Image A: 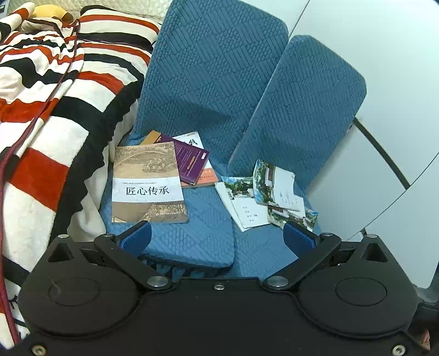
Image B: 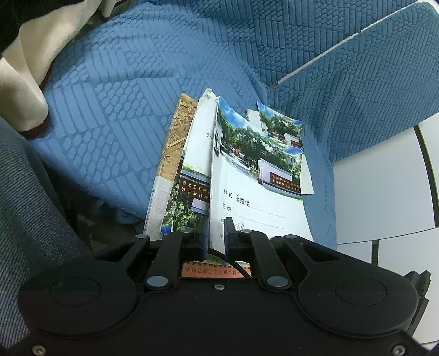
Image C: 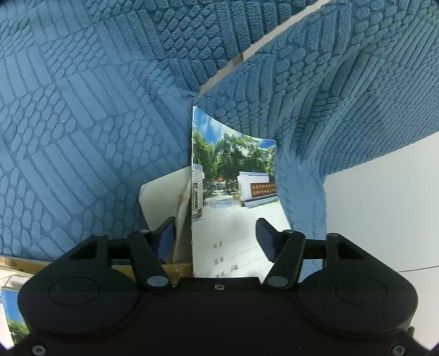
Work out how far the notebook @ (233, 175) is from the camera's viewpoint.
It's roughly 254 mm from the lens.
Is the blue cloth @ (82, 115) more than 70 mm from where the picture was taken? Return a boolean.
True
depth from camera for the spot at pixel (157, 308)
Around 49 mm.
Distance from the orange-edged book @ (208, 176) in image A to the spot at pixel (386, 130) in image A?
Around 628 mm, point to point.
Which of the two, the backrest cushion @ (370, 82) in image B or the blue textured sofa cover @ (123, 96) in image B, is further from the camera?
I think the backrest cushion.
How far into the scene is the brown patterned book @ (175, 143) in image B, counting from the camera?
About 259 mm.
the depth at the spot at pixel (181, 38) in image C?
175 mm, roughly.
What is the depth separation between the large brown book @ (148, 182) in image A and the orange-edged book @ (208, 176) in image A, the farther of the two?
About 112 mm.
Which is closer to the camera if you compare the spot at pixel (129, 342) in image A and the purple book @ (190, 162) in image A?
It looks like the spot at pixel (129, 342) in image A is nearer.
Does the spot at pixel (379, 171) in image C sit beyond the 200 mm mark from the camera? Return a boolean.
True
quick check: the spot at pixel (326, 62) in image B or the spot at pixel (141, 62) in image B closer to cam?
Going with the spot at pixel (141, 62) in image B.
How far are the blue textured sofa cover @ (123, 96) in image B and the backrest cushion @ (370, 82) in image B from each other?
Looks like 489 mm.
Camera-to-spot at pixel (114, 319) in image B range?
Approximately 41 mm.
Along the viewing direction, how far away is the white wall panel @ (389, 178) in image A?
The white wall panel @ (389, 178) in image A sits about 473 mm away.
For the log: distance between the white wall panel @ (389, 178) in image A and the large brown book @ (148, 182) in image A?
Somewhere around 736 mm.
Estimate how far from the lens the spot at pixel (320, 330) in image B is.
Looks like 38 mm.
